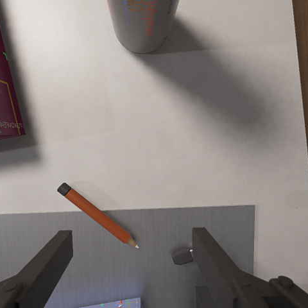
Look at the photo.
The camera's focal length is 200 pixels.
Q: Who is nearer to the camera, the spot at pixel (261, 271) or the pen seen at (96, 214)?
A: Of the two, the spot at pixel (261, 271) and the pen seen at (96, 214), the one nearest the camera is the pen seen at (96, 214).
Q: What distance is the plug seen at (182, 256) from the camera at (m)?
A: Relative to the camera, the plug seen at (182, 256) sits at a depth of 0.203 meters.
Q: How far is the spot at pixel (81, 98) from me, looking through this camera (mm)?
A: The distance from the camera to the spot at pixel (81, 98) is 188 millimeters.
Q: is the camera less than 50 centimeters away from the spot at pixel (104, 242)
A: Yes
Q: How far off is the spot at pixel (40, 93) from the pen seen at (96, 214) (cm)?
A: Between the pen seen at (96, 214) and the spot at pixel (40, 93), the distance is 12.9 centimeters.
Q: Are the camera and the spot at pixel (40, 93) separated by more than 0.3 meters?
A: No
